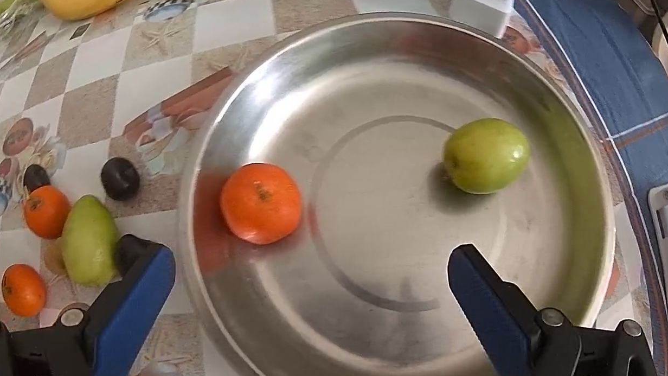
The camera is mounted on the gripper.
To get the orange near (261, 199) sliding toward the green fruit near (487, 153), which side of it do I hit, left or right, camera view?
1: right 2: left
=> 2
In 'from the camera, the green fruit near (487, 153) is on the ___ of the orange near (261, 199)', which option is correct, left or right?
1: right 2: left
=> 1
